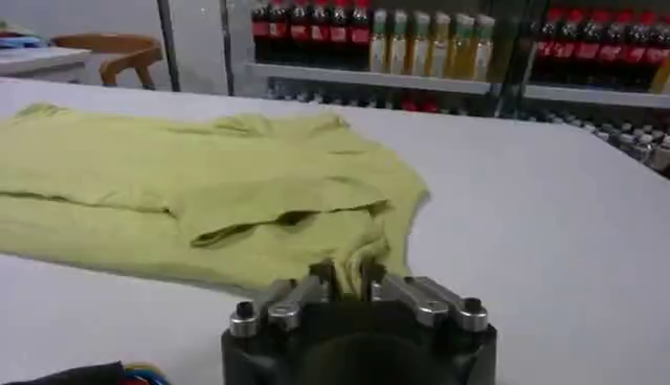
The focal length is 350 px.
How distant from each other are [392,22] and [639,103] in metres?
0.88

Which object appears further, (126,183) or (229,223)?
(126,183)

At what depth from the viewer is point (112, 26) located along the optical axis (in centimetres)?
188.3

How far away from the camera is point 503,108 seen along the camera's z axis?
1.15 m

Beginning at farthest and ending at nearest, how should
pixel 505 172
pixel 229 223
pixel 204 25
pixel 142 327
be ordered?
pixel 204 25 > pixel 505 172 > pixel 229 223 > pixel 142 327

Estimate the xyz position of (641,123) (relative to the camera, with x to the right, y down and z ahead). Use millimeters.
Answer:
(1199, -299, 1360)

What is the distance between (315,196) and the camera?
0.995 ft

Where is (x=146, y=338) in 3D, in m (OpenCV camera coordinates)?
(-0.100, 0.072, 0.178)

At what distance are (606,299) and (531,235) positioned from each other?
0.07m

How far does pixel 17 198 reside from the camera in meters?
0.29

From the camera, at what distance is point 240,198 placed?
29.2 centimetres

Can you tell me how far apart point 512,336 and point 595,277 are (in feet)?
0.32

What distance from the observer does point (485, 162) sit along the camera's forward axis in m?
0.41

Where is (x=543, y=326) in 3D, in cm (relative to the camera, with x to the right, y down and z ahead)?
(11.8, 7.4, 19.8)

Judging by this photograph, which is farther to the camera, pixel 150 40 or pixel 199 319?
pixel 150 40

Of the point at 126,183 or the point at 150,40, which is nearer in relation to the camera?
the point at 126,183

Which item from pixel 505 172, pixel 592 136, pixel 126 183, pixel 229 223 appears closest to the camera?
pixel 229 223

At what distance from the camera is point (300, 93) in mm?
1420

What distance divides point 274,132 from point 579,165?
378 mm

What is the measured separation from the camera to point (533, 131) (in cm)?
51.8

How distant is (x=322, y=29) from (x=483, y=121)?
86.1cm

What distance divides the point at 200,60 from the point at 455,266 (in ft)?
6.64

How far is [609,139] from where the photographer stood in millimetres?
1268
